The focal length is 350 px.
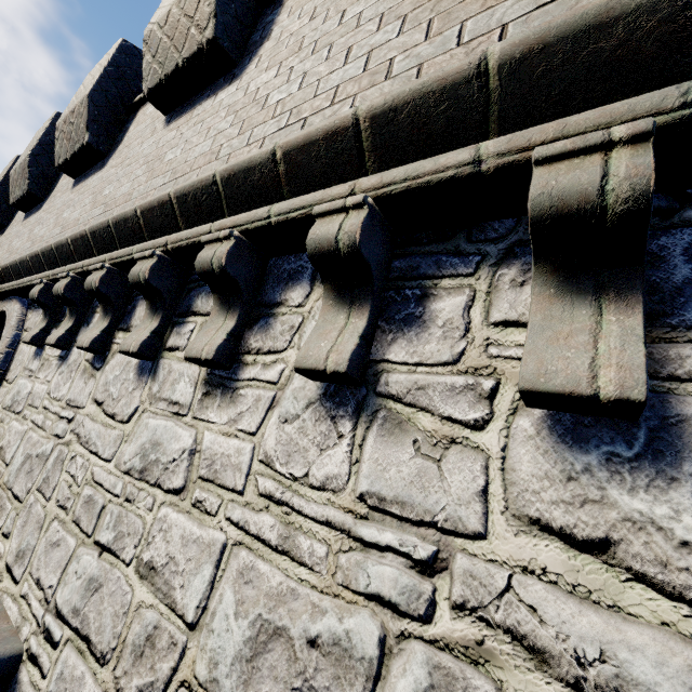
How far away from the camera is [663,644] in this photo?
2.83 feet

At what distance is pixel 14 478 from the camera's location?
3443 mm

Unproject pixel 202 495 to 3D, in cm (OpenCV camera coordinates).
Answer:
(-80, 84, 193)

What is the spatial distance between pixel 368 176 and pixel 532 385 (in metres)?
1.24

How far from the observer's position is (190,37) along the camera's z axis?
327 cm

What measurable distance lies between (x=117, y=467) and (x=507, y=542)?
102 inches

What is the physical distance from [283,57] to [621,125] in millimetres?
2633

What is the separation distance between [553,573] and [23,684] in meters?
3.22

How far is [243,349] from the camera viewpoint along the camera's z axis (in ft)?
7.29

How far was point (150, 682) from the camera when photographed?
5.42ft

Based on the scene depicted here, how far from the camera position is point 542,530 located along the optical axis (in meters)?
1.07

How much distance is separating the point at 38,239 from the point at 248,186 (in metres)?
5.41

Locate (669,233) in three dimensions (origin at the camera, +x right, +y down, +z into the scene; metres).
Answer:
(1.11, -0.39, 1.19)

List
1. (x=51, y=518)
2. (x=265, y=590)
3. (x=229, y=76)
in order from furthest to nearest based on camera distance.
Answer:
(x=229, y=76) > (x=51, y=518) > (x=265, y=590)

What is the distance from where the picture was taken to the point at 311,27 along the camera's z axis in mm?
2617

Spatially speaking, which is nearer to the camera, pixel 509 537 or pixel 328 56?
pixel 509 537

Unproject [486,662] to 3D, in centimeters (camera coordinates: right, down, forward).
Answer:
(42, 94, 103)

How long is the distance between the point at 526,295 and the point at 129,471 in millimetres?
2676

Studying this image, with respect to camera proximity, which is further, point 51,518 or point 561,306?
point 51,518

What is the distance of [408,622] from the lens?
3.86ft

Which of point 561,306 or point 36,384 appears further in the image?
point 36,384

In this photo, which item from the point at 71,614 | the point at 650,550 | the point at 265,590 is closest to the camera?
the point at 650,550

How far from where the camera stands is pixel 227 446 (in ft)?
6.47
